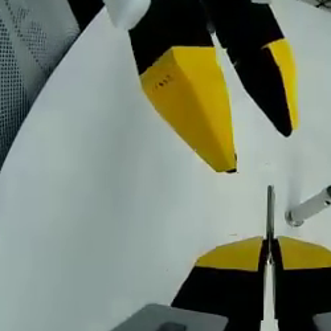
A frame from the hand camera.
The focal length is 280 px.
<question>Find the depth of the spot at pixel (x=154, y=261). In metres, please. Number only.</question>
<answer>0.204</answer>
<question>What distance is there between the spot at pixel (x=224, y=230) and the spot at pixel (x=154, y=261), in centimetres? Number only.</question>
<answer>6.1</answer>
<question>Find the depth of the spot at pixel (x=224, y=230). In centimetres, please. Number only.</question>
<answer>21.8</answer>
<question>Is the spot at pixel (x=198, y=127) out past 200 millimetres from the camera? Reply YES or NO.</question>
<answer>NO</answer>
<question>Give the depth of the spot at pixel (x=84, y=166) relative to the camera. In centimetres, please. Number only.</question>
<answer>22.9</answer>
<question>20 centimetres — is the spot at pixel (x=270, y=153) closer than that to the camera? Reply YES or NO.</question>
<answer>NO</answer>
